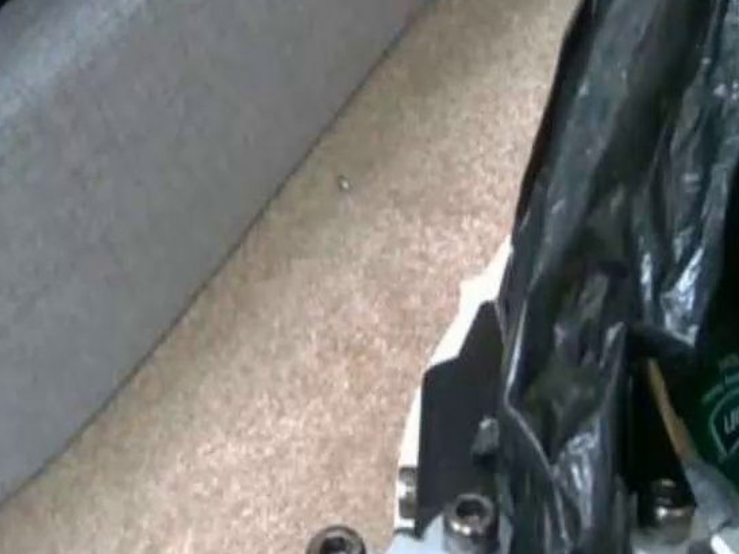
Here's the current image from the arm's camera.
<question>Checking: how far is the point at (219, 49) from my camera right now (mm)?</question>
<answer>419 millimeters</answer>
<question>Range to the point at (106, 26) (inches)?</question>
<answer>14.1 inches</answer>
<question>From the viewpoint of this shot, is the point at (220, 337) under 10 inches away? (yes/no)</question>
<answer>no</answer>
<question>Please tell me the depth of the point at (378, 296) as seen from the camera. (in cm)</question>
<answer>45.3 centimeters</answer>
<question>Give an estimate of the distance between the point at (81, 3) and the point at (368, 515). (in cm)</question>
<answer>25.0 centimeters</answer>
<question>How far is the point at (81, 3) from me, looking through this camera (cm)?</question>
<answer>34.8 centimeters</answer>
